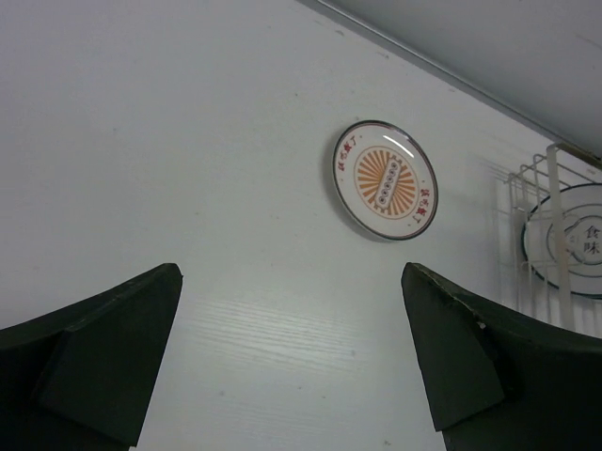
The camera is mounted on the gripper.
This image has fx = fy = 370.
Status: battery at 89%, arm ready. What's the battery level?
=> The battery is at 89%.
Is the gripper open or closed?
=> It is open.
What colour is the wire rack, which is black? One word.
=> White
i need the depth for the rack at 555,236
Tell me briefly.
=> 20.5 inches from the camera.
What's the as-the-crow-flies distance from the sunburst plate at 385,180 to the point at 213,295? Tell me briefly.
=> Looks like 10.9 inches.
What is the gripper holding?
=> The gripper isn't holding anything.
